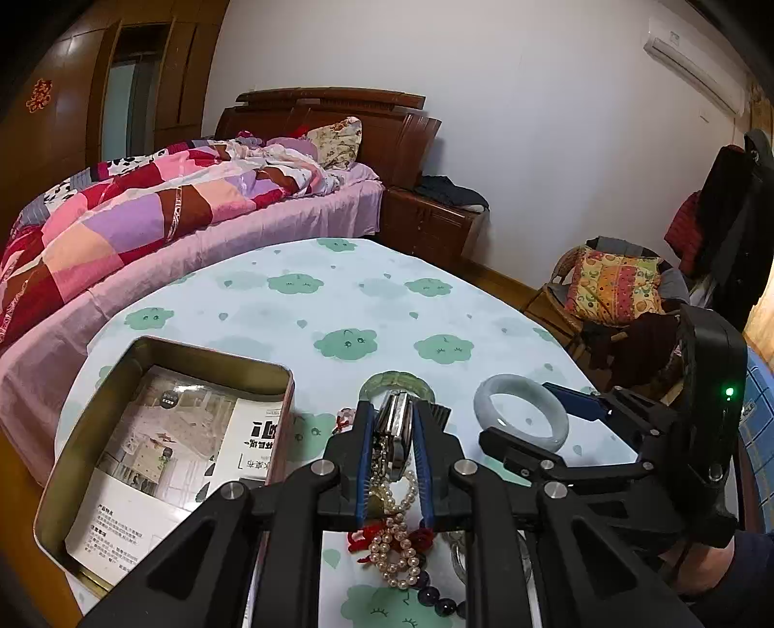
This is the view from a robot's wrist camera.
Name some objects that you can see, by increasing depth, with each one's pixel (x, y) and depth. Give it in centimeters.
pearl necklace: [395, 528], 15.8 cm
silver bangle: [455, 540], 17.0 cm
yellow patterned cushion: [606, 289], 91.3 cm
yellow patterned cushion: [337, 145], 148.3 cm
wooden nightstand: [437, 234], 154.1 cm

